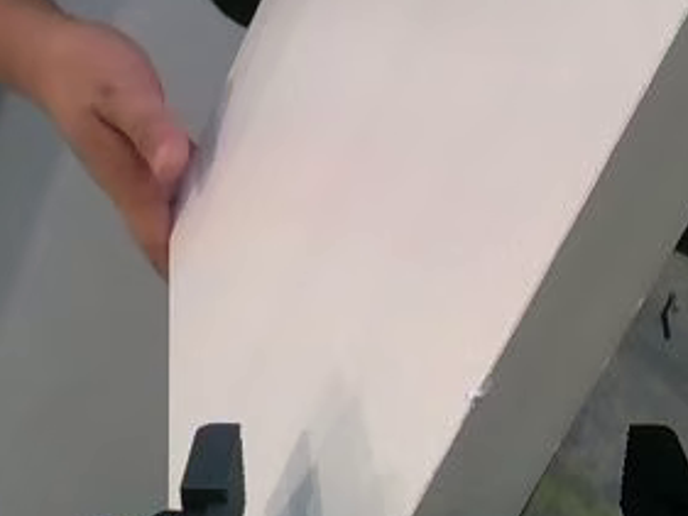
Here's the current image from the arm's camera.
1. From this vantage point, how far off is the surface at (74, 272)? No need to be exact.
about 1.32 m
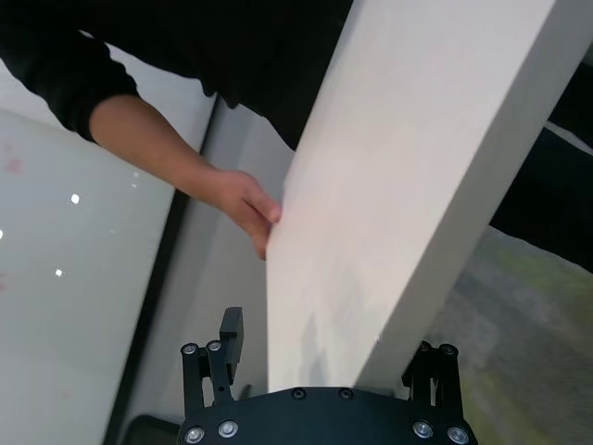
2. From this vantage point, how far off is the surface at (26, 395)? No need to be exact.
about 1.38 m
